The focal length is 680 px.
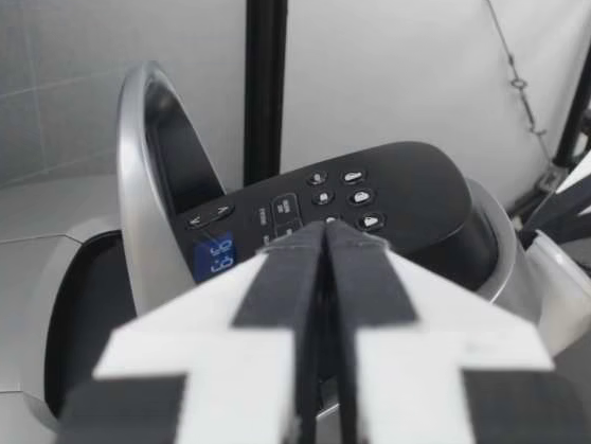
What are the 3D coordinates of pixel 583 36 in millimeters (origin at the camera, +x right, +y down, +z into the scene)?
(323, -209, 738)

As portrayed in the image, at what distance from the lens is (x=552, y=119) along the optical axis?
77.8 centimetres

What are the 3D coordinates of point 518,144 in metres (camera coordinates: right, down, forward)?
(0.251, -0.087, 0.749)

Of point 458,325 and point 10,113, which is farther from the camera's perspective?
point 10,113

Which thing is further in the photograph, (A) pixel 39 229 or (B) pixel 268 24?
(B) pixel 268 24

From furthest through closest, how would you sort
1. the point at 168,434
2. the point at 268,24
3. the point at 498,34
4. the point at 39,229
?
the point at 498,34 → the point at 268,24 → the point at 39,229 → the point at 168,434

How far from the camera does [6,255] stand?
0.941ft

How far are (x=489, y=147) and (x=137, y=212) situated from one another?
1.901 ft

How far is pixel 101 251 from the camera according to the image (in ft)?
0.950

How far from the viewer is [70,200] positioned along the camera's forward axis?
336 mm

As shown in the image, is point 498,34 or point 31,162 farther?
point 498,34

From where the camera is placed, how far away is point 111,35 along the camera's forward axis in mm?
377

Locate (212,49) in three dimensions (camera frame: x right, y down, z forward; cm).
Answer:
(-5.1, -10.6, 41.7)

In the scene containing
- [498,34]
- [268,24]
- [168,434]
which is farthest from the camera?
[498,34]

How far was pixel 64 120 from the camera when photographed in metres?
0.385

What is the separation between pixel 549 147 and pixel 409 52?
33.8cm

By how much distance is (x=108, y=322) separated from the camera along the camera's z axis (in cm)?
25.3

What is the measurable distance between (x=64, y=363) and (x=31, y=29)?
18.9 cm

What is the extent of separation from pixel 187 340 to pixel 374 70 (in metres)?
0.485

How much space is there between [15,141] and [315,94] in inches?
8.29

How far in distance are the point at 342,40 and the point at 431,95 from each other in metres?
0.140

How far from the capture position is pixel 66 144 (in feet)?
1.293

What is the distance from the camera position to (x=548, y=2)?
659 mm
